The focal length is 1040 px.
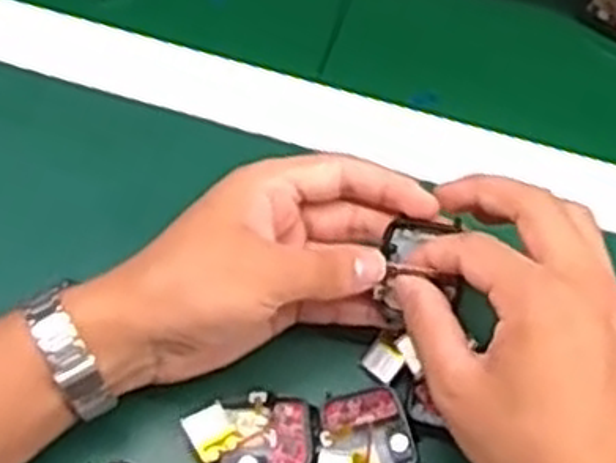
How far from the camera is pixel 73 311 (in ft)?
1.340

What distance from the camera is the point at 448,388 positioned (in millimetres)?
394

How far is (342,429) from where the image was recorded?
44.3 centimetres

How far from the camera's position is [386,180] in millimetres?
436

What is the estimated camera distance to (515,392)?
1.226ft

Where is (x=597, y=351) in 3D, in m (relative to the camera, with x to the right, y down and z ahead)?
(0.106, 0.044, 0.378)

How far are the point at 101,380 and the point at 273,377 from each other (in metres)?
0.082

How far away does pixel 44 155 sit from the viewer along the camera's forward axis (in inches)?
21.30

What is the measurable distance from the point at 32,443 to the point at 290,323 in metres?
0.120

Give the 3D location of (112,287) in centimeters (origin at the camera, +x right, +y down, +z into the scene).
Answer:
(-7.8, 2.2, 41.4)

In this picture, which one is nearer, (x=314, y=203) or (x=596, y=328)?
(x=596, y=328)

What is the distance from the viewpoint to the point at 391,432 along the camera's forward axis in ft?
1.461

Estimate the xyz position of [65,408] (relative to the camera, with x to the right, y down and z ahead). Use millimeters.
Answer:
(-97, 71, 415)

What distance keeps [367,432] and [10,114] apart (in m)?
0.254

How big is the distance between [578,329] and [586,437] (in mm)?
38

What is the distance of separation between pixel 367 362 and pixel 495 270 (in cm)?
10.0

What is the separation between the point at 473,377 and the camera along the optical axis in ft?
1.275

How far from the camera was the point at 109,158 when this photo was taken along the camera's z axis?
21.49 inches
